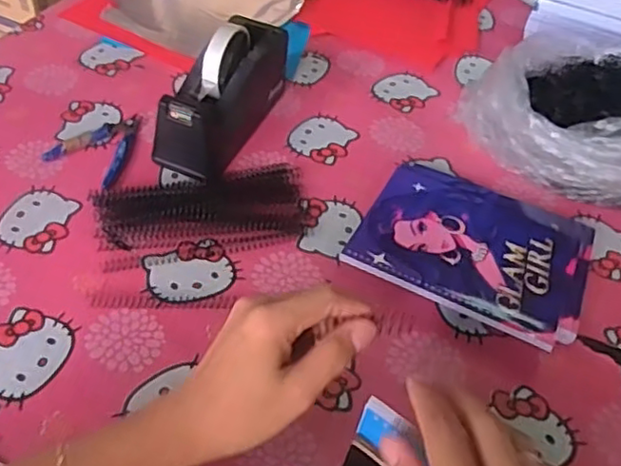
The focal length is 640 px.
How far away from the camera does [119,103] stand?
2.555 feet

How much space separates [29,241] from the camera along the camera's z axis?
2.029ft

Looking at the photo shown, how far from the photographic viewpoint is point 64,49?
84.6 centimetres

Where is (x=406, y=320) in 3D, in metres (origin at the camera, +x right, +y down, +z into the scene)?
(0.088, 0.081, 0.609)

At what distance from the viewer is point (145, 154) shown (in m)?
0.72

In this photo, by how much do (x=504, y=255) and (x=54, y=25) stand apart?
0.70 m

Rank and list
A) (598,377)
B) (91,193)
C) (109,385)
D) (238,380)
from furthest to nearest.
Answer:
1. (91,193)
2. (598,377)
3. (109,385)
4. (238,380)

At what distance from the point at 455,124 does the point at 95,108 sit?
1.481ft

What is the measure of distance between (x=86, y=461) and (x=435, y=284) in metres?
0.34

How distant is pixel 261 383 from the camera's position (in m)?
0.36

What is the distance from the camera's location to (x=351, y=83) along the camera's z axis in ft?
2.80

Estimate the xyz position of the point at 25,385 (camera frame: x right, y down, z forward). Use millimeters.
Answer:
(-237, 125, 520)

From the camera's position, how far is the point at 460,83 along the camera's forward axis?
0.87 m

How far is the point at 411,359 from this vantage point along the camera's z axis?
579 mm

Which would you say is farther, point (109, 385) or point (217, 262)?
point (217, 262)

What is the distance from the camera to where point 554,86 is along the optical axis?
761 mm

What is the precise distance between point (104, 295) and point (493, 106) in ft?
1.60

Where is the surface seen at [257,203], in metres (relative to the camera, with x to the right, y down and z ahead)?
(-0.058, -0.032, 0.679)

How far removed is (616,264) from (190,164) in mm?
454

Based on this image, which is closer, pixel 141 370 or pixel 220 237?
pixel 141 370

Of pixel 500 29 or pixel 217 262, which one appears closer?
pixel 217 262

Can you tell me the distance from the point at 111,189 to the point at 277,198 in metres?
0.18

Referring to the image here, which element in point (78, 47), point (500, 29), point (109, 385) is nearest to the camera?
point (109, 385)
